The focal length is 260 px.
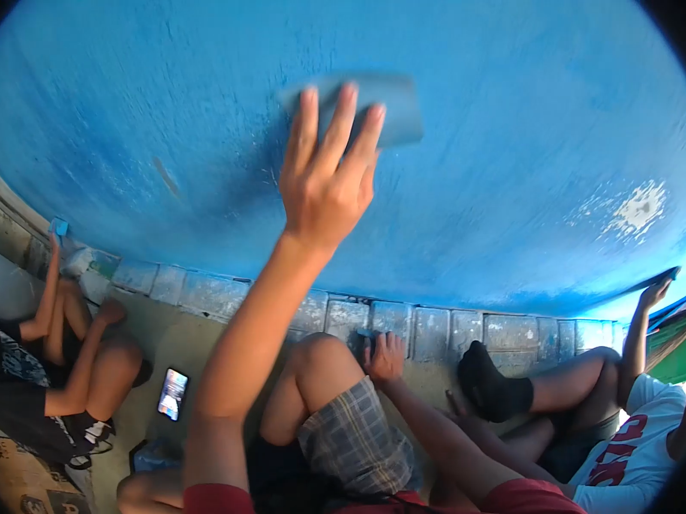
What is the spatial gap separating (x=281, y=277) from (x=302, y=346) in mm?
282

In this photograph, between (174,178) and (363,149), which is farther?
(174,178)

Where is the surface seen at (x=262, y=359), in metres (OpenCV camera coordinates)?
(-0.084, 0.108, 0.255)

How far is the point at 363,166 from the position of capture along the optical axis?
0.21m

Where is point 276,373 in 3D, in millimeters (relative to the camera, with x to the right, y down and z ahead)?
(-133, 238, 486)

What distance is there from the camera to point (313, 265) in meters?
0.26

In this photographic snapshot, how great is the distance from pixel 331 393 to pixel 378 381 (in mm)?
134

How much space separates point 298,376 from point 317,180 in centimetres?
38.1

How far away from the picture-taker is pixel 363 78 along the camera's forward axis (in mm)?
170

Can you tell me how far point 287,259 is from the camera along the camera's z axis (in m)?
0.25

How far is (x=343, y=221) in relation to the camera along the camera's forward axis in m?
0.22

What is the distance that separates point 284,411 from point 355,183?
1.447 ft

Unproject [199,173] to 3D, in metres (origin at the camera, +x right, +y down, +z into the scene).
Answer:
(-0.191, -0.114, 0.302)

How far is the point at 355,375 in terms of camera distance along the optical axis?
459 millimetres

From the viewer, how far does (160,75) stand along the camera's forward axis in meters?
0.16

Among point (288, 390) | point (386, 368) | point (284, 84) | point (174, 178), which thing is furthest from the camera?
point (386, 368)

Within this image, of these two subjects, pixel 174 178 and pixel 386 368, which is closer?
pixel 174 178

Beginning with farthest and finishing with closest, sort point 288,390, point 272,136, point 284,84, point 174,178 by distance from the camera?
point 288,390, point 174,178, point 272,136, point 284,84

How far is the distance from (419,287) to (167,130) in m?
0.53

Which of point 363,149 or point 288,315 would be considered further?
point 288,315

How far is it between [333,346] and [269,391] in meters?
0.17

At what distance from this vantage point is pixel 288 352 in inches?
19.26

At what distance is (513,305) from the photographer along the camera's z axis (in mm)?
592
